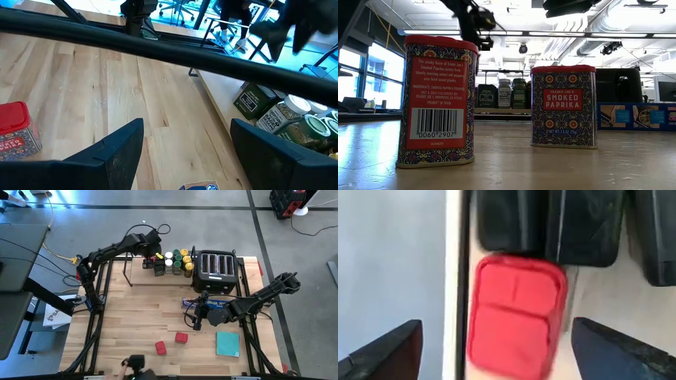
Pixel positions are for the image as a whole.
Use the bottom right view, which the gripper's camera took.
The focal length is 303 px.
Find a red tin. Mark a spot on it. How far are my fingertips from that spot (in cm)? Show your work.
Where the fingertips would meet: pixel (499, 330), depth ≈ 11.0 cm
Red tin: pixel (516, 317), depth ≈ 14.2 cm
Ahead = object depth - fingertip depth = 14.2 - 11.0 = 3.2 cm
Right of the fingertips ≈ 1.1 cm
Down from the fingertips ≈ 0.0 cm
Distance = √(ahead² + right² + down²) = √(3.2² + 1.1² + 0.0²) = 3.4 cm
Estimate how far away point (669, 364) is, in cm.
6.8
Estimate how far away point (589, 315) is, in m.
0.211
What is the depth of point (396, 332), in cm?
9.3
